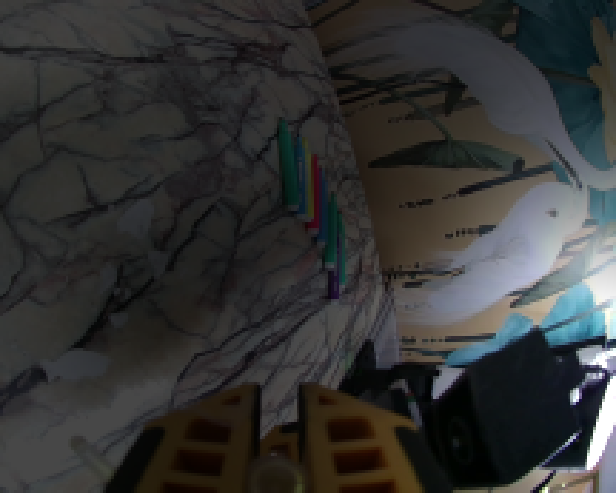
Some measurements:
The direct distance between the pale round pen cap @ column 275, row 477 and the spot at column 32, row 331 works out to 173 millimeters.
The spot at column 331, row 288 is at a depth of 453 millimeters.
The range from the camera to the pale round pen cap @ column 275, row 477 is 51 millimeters.
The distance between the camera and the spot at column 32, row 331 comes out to 140 millimeters.
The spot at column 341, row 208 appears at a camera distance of 532 millimeters.
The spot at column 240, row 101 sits 339 millimeters from the camera.
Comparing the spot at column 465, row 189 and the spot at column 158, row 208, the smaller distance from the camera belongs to the spot at column 158, row 208.
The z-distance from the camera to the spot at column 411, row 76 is 571 millimeters.
